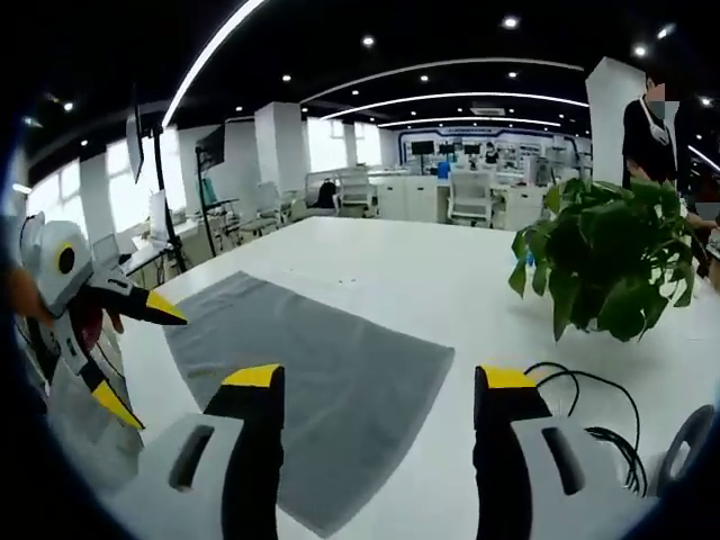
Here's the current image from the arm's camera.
Prompt: please estimate depth for the surface at [468, 177]
(in centimetres)
Response: About 253 cm.

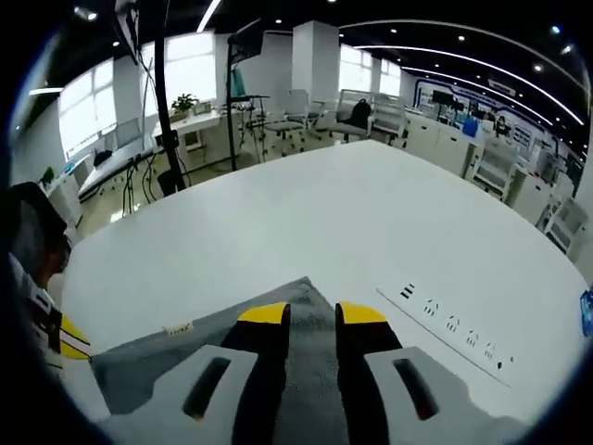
Prompt: please estimate depth for the surface at [452, 116]
(in centimetres)
Response: About 387 cm.

